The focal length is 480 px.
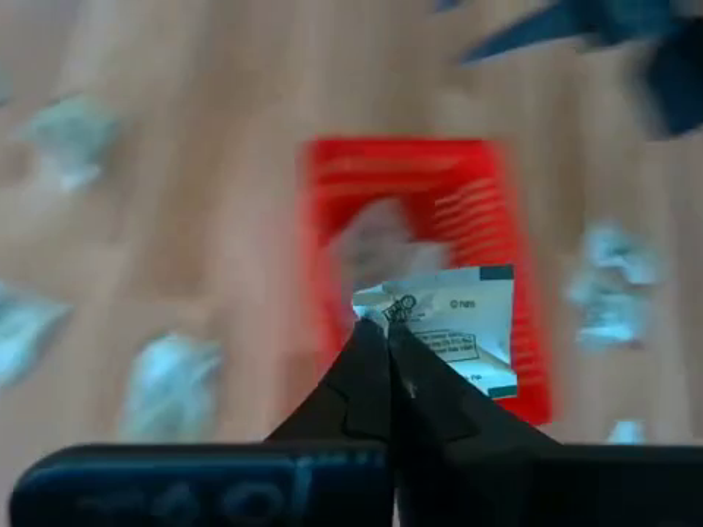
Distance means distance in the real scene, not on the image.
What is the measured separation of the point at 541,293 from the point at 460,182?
104 mm

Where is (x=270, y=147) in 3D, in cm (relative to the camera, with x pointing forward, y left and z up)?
(27.9, 4.8, 6.8)

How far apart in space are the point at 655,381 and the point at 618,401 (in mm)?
41

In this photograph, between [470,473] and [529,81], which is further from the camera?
[529,81]

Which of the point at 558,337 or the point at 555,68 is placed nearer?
the point at 558,337

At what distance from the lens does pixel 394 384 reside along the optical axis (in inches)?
3.41

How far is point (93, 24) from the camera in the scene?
10.14 inches

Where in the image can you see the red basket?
(516, 352)

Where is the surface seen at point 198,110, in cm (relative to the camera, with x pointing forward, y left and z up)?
(26.8, 8.7, 8.7)

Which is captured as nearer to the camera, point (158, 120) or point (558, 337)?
point (158, 120)

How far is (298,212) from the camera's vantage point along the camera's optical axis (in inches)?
10.87

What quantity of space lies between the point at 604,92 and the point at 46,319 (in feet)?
1.412

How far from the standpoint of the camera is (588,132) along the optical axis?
14.90 inches

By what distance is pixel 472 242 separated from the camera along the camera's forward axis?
0.281 meters

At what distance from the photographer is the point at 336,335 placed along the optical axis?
252mm

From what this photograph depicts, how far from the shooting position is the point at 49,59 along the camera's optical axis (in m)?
0.245

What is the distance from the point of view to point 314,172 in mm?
244

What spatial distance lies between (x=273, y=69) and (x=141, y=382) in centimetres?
19.6
